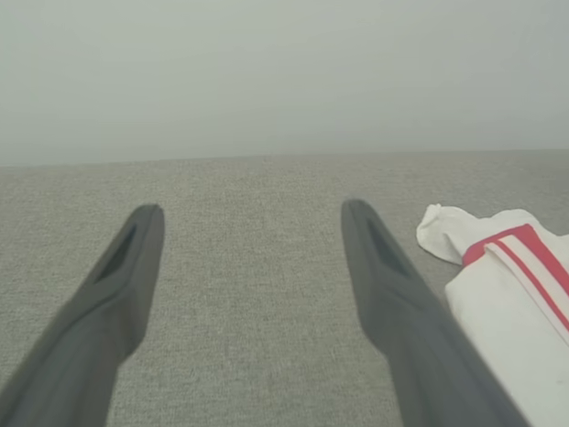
What's the distance between the surface at (2, 201) and the surface at (544, 216)? Measure in meters. Answer: approximately 0.435 m
Does the surface at (246, 11) or the surface at (71, 275) sit farther from the camera? Answer: the surface at (246, 11)
For this image, is the surface at (2, 201) less than 0.61 m away from the camera? Answer: yep
How much distance separates the camera from the surface at (359, 70)? Measure in meters. Answer: approximately 0.578 m
Estimate the distance from the camera to the surface at (206, 43). Measure in meters. Answer: approximately 0.531 m
how far the surface at (48, 300) from the surface at (71, 275)
Measure in meters. Answer: approximately 0.022 m
Depth to the surface at (48, 300), please. Measure in meters. Answer: approximately 0.261 m
Quick one: depth of the surface at (544, 216)? Measure in meters. Answer: approximately 0.356 m
